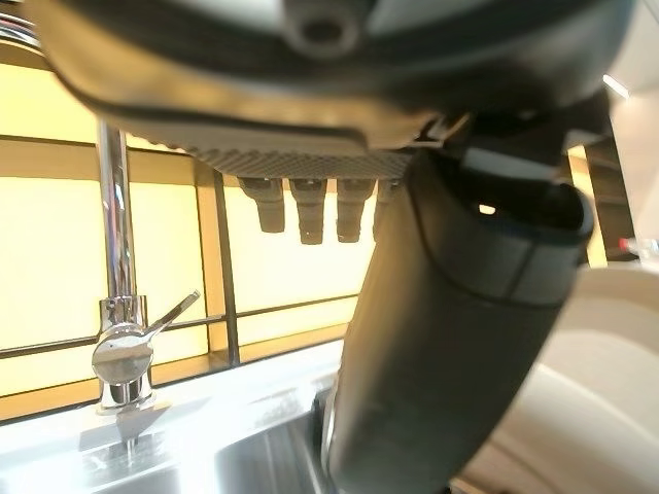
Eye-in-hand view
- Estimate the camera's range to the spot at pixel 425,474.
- 3.2 in
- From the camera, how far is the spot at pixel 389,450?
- 3.2 in
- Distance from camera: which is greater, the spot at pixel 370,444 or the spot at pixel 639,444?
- the spot at pixel 639,444
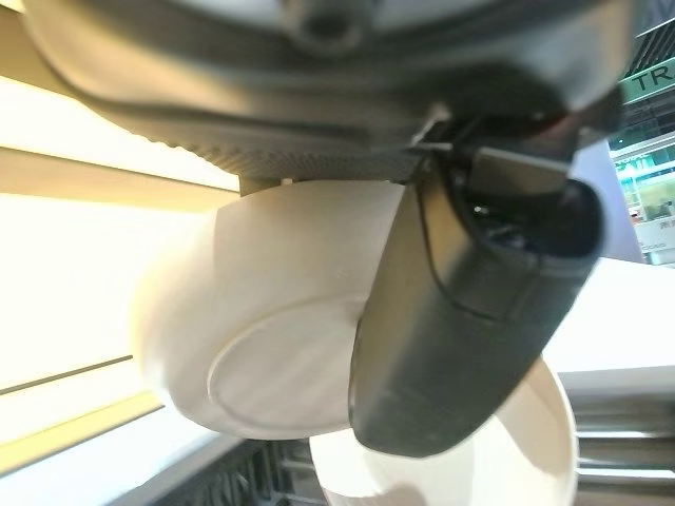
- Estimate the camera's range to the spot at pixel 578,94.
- 1.9 in
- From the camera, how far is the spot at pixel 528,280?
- 1.9 in
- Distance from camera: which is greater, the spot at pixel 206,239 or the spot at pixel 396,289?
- the spot at pixel 206,239
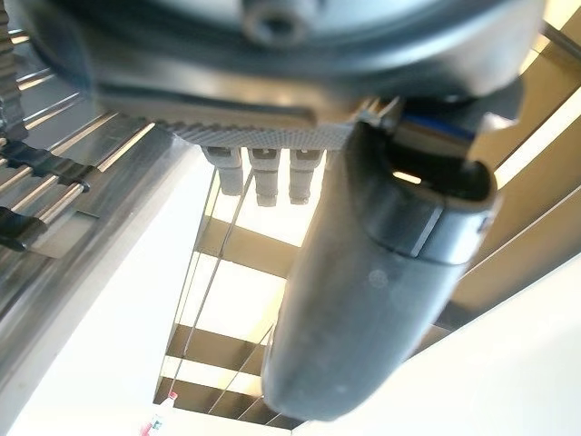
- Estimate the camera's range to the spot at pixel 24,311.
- 6.3 in
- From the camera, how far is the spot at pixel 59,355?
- 7.3 in
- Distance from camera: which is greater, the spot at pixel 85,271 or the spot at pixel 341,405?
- the spot at pixel 85,271
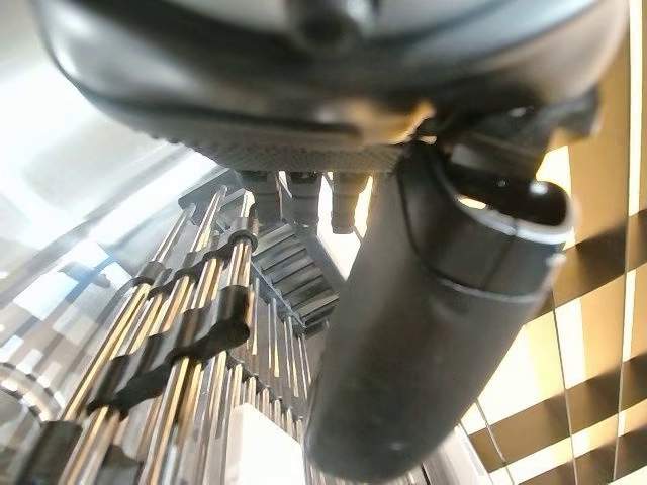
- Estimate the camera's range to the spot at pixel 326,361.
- 3.7 in
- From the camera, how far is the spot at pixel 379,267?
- 2.8 in
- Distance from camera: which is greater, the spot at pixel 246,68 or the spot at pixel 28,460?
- the spot at pixel 28,460
